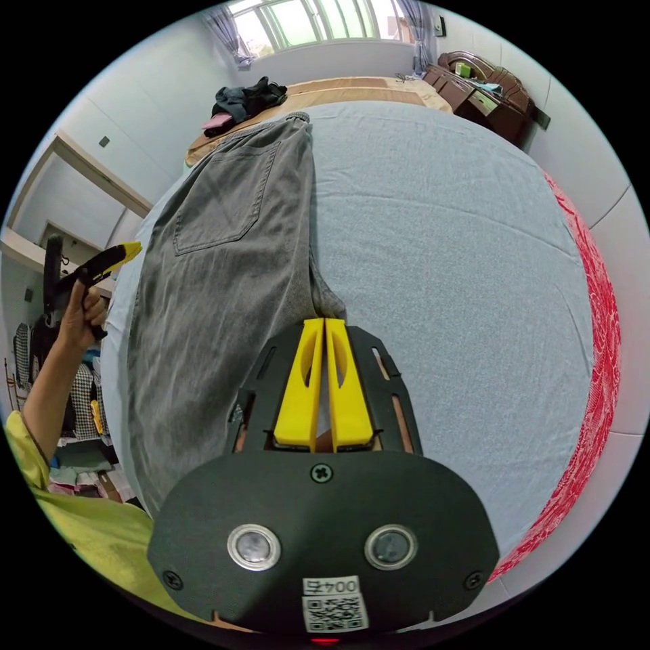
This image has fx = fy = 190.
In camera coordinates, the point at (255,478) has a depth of 43 millimeters.
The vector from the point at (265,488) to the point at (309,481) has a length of 13 millimeters.
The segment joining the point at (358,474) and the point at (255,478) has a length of 31 millimeters.
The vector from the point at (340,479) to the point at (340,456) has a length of 7 millimeters.
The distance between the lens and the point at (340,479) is 44 millimeters.
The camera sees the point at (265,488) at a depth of 41 millimeters.
